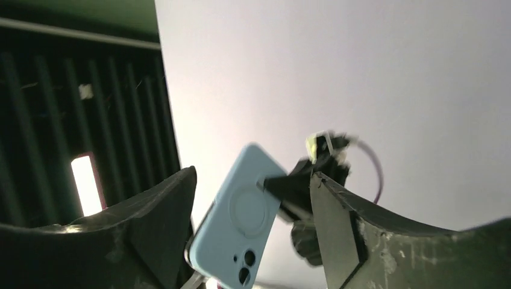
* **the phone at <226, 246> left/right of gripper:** left
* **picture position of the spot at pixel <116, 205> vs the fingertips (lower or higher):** lower
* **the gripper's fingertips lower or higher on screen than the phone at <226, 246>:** higher
